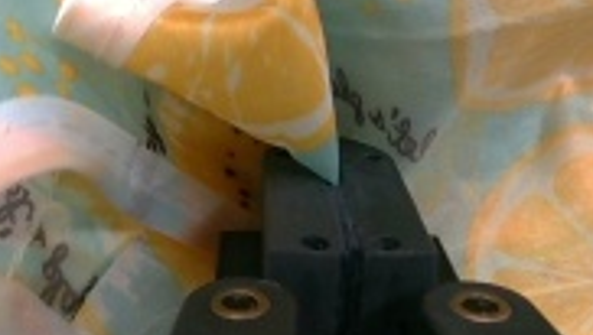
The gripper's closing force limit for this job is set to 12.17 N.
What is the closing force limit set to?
12.17 N
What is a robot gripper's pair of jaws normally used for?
They are normally used to grasp and hold objects.
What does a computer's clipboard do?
It temporarily stores copied or cut data so it can be pasted elsewhere.
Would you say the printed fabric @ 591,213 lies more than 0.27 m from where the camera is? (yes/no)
no
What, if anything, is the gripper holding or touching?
Patterned fabric
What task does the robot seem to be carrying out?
It seems to be handling or gathering a piece of cloth.
